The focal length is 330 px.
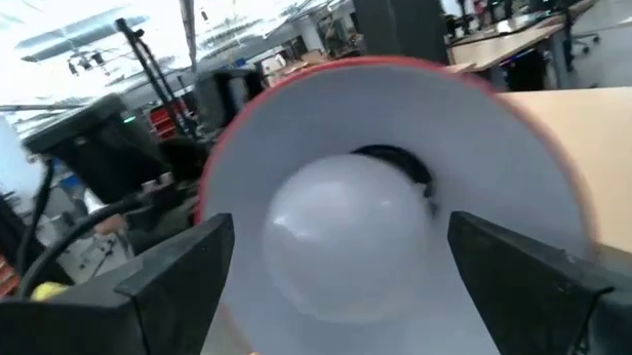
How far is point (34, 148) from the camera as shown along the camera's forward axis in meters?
0.207

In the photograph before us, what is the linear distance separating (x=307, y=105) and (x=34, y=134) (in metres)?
0.194

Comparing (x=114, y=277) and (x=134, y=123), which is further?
(x=134, y=123)

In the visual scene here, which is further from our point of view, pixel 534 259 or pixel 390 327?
pixel 390 327

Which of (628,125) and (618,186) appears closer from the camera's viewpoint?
(618,186)

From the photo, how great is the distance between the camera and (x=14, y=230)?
18.94 inches

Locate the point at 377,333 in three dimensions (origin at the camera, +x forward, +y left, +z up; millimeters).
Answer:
(138, -25, -65)

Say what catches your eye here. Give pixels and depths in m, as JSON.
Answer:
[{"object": "lightbulb", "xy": [346, 237], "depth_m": 0.116}]

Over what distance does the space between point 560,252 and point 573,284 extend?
0.051ft

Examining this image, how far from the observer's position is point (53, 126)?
0.675ft

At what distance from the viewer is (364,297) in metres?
0.119

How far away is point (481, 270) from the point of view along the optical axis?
9.1 centimetres

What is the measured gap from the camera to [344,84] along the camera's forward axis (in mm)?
114

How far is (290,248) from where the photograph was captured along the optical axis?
12.0 centimetres

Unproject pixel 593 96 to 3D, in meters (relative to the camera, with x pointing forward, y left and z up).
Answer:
(1.103, -0.930, 0.270)

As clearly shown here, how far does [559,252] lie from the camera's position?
0.077 metres

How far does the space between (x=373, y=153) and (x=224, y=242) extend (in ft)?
0.249

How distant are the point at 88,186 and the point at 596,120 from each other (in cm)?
124.1
